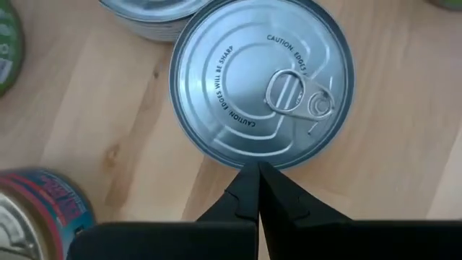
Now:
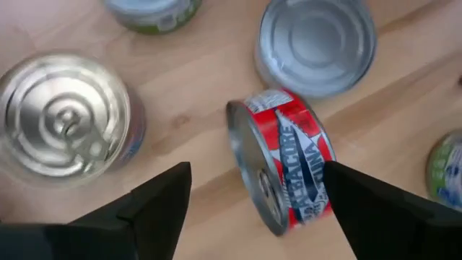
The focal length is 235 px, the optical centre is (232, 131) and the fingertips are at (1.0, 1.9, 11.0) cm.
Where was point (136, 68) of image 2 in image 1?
[21, 145]
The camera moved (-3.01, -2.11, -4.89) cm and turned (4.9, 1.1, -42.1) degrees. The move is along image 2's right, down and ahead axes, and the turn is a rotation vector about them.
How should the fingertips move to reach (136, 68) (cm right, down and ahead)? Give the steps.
In image 1: (21, 145)
Lens distortion: small
Corrected for the turn = (21, 145) rotated by (-4.9, -1.1, 42.1) degrees = (55, 17)
Shift in x = 55 - 136 = -81 px
Pixels from centre = 55 - 232 = -177 px
Depth = (focal length * move right - pixels from centre * move ahead) / shift = (235 * (-3.01) - (-177) * (-4.89)) / (-81) = (-707.35 - 865.53) / (-81) = -1572.88 / (-81) = 19.4 cm
Right of the camera = (x - centre x) * depth / focal length = (136 - 232) * 19.4 / 235 = -7.9 cm
Down from the camera = (y - centre y) * depth / focal length = (68 - 131) * 19.4 / 235 = -5.2 cm
Offset = (right, down, depth) - fingertips = (-7.9, -5.2, 19.4) - (1.0, 1.9, 11.0) = (-8.9, -7.1, 8.4) cm
If I closed now, would that point be between the fingertips? no
